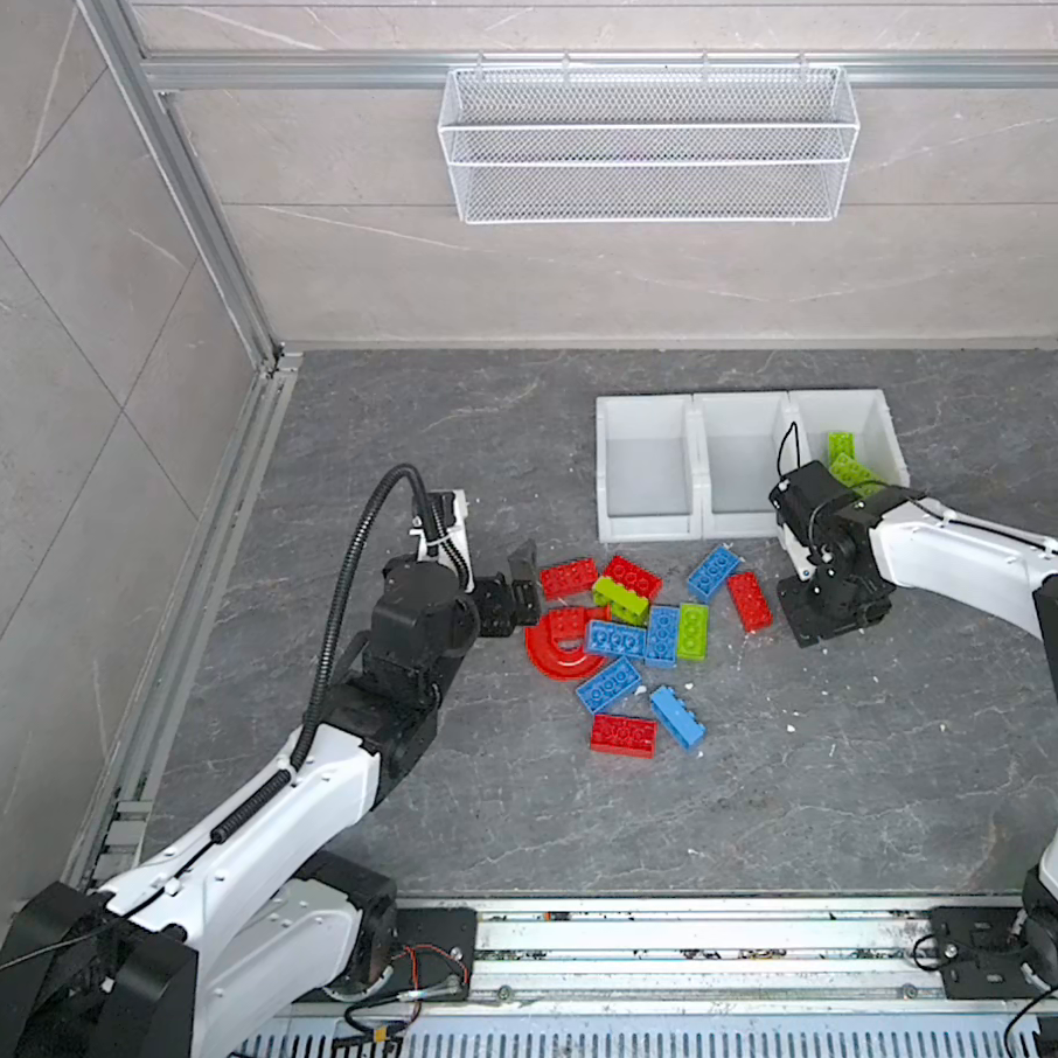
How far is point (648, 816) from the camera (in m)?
0.83
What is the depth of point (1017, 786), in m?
0.85
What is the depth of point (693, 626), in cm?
95.1
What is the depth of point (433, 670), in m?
0.68
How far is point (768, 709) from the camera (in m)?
0.90
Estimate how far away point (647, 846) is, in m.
0.81
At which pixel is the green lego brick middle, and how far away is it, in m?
(695, 620), 0.959 m
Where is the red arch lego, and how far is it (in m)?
(558, 646), 0.929 m
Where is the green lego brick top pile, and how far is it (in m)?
(626, 604), 0.946 m
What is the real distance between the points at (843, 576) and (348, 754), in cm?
41.8
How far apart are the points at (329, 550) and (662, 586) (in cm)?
40.3
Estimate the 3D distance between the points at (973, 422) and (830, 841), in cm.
59.1
